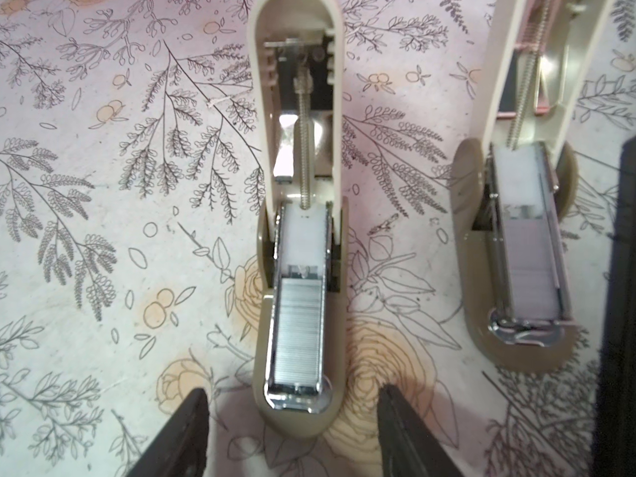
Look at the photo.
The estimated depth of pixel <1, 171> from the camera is 144 millimeters.
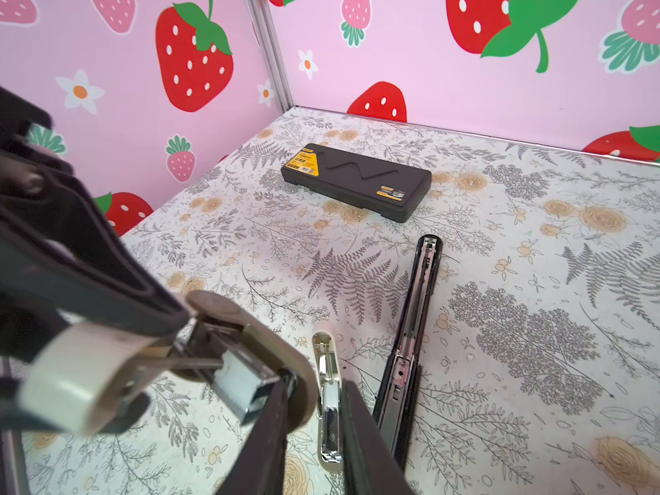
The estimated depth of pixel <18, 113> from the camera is 89 millimeters.
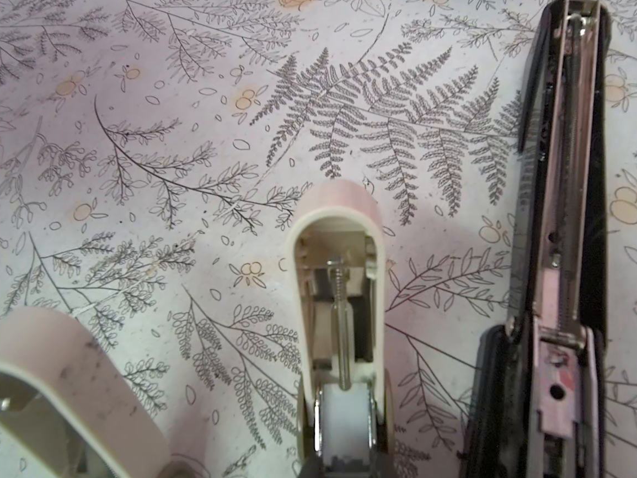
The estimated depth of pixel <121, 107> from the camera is 223 millimeters.
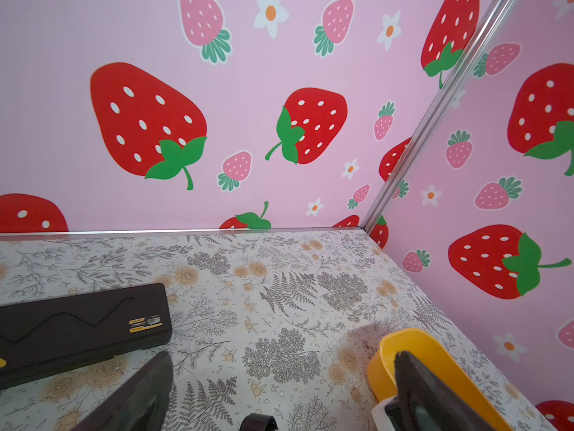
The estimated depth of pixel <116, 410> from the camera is 63 millimeters.
